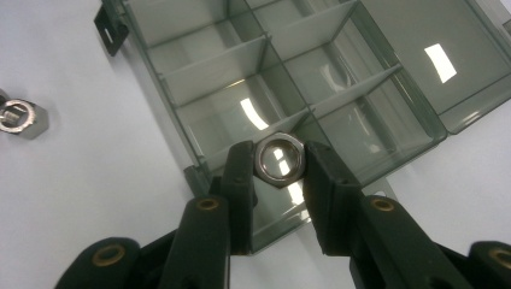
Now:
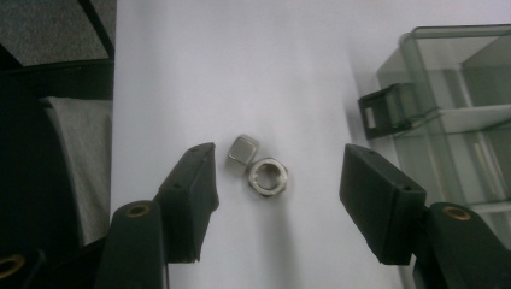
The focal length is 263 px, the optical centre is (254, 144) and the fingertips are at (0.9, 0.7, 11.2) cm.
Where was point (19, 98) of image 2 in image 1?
out of view
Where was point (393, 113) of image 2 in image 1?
[111, 20]
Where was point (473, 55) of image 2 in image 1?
out of view
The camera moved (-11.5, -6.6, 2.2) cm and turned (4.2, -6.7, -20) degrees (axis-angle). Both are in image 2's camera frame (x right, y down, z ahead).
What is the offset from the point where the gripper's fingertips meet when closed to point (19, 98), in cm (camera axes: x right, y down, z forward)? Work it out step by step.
In image 1: out of view, so can't triangulate
Depth ≈ 20.7 cm
Right of the camera ≈ -18.7 cm
Down from the camera ≈ -3.7 cm
From the fingertips = (right, down, depth) - fingertips = (-18.7, -3.7, 20.7) - (0.9, 0.7, 11.2) = (-19.6, -4.4, 9.5) cm
Between the fingers? no
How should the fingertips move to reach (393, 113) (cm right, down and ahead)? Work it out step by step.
In image 1: (111, 20)
Lens distortion: small
With the camera's turn undone = (111, 20) rotated by (-4.2, 6.7, 20) degrees = (195, 15)
Disparity in x = 195 - 393 = -198 px
Pixels from centre = 195 - 254 = -59 px
Depth = (focal length * move right - pixels from centre * move ahead) / disparity = (263 * (-11.5) - (-59) * 2.2) / (-198) = (-3024.5 - (-129.8)) / (-198) = -2894.7 / (-198) = 14.6 cm
Right of the camera = (x - centre x) * depth / focal length = (393 - 254) * 14.6 / 263 = 7.7 cm
Down from the camera = (y - centre y) * depth / focal length = (113 - 144) * 14.6 / 263 = -1.7 cm
From the fingertips = (right, down, depth) - fingertips = (7.7, -1.7, 14.6) - (0.9, 0.7, 11.2) = (6.8, -2.4, 3.4) cm
Between the fingers? no
